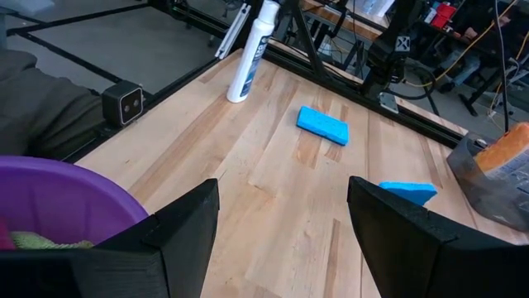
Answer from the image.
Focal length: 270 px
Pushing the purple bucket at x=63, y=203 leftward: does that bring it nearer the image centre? no
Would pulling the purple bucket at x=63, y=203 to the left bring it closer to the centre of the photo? no
